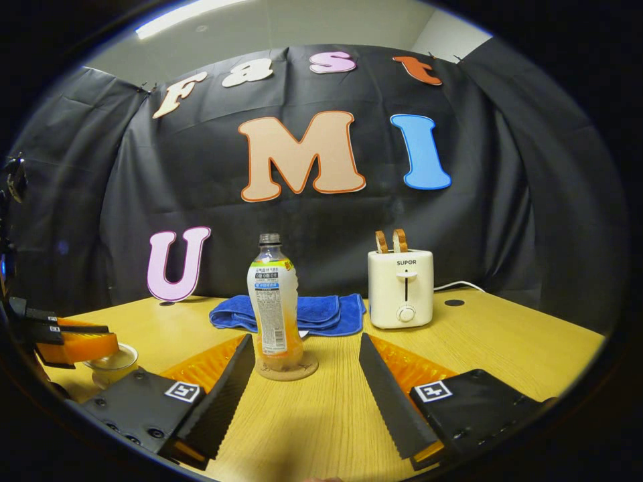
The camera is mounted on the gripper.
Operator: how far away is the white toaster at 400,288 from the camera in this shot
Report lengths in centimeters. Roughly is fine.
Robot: The white toaster at 400,288 sits about 36 cm away.
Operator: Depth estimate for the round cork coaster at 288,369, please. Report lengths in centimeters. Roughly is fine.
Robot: It's roughly 26 cm from the lens.
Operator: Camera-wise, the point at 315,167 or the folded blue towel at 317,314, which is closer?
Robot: The folded blue towel at 317,314 is nearer.
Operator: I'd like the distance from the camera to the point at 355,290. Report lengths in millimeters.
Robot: Its depth is about 622 mm.
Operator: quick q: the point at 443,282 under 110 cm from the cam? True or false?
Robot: True
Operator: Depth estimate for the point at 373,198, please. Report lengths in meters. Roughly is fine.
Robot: Roughly 0.60 m from the viewpoint.
